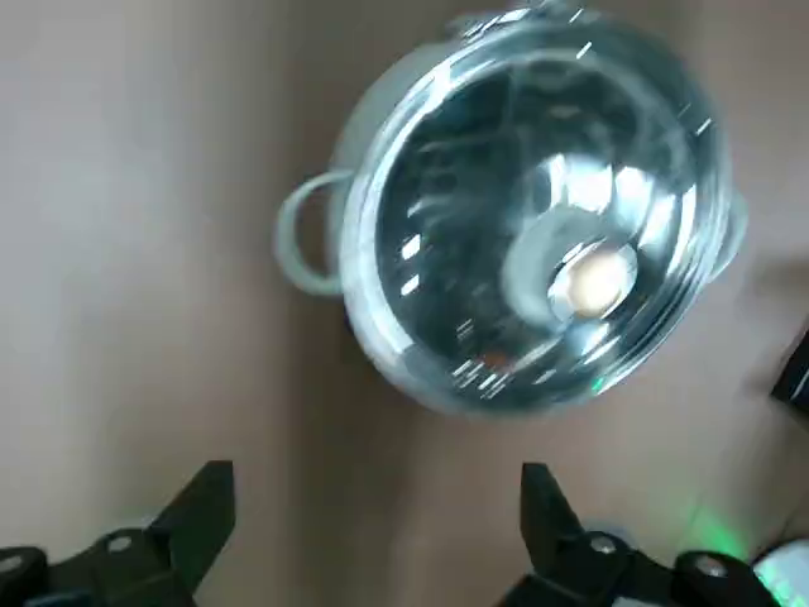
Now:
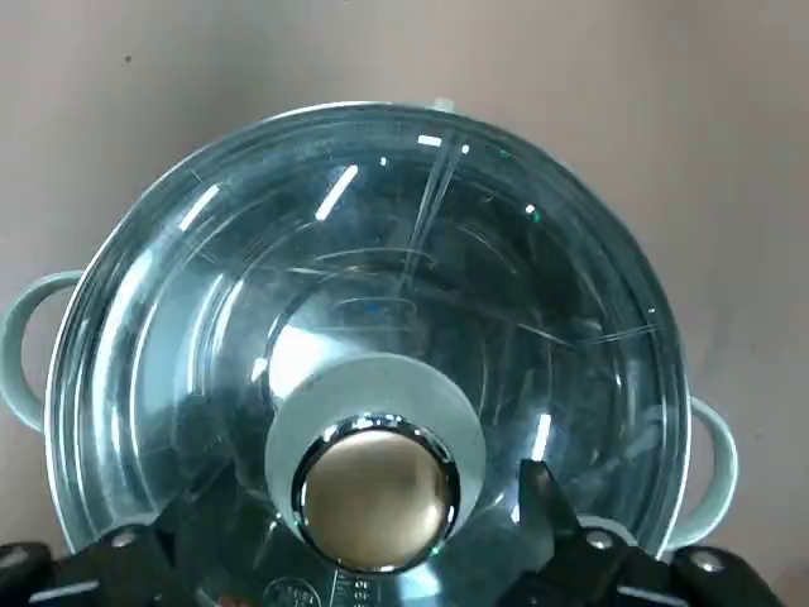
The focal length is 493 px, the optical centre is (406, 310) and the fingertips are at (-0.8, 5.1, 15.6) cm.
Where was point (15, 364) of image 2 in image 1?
[300, 251]
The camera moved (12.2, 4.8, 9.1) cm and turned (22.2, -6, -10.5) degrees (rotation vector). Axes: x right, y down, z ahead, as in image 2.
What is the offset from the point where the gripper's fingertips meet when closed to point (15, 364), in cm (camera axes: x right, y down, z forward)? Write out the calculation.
Match in image 1: (300, 251)
Lens distortion: small
Corrected for the turn = (300, 251) rotated by (-22.2, 6, 10.5) degrees = (346, 430)
Disparity in x = 346 − 15 = 331 px
Pixels from centre = 346 − 406 = -60 px
Depth = (focal length × move right − pixels from centre × move ahead) / disparity = (493 × 12.2 − (-60) × 9.1) / 331 = (6014.6 − (-546)) / 331 = 6560.6 / 331 = 19.8 cm
Right of the camera ≈ -15.9 cm
Down from the camera ≈ 2.2 cm
From the fingertips = (right, down, depth) − fingertips = (-15.9, 2.2, 19.8) − (-0.8, 5.1, 15.6) = (-15.1, -2.9, 4.2) cm
If I closed now, would that point be between the fingertips? no
